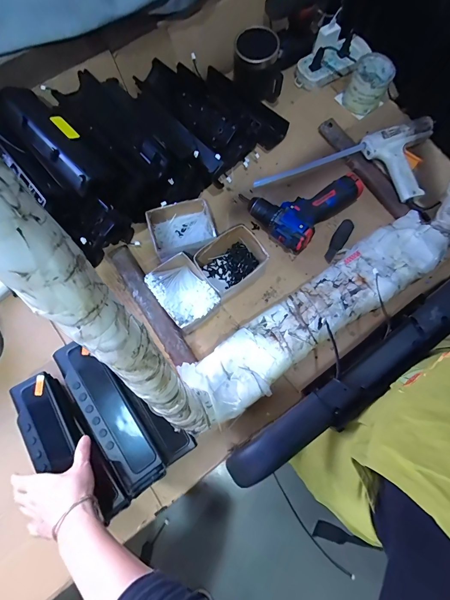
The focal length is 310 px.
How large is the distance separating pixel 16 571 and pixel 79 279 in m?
0.608

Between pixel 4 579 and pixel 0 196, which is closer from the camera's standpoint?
pixel 0 196

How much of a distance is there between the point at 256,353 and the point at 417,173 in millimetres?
519

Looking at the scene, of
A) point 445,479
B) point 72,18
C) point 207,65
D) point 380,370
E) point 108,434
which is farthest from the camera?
point 207,65

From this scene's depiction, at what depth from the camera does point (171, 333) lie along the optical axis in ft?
1.903

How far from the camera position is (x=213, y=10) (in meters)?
0.720

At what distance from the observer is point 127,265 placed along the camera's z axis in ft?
2.032

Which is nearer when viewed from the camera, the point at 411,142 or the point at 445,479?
the point at 445,479

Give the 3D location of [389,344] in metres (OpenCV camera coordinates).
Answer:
(0.244, 0.066, 0.459)

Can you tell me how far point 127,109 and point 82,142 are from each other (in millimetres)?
145

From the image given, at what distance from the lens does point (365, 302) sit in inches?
21.99

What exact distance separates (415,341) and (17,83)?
834 millimetres

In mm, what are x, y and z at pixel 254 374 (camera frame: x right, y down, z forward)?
(49, 126, 520)

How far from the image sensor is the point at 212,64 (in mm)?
769

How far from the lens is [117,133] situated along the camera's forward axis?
579 mm

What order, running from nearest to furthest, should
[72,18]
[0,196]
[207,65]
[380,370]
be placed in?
[0,196]
[380,370]
[72,18]
[207,65]

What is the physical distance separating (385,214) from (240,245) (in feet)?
1.121

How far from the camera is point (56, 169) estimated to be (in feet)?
1.677

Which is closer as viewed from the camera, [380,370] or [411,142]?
[380,370]

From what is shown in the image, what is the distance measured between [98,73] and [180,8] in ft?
0.753

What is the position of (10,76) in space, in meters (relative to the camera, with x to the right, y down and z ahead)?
(-0.400, -0.415, 0.577)

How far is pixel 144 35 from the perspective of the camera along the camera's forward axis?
672 mm

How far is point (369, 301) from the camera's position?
0.558 meters
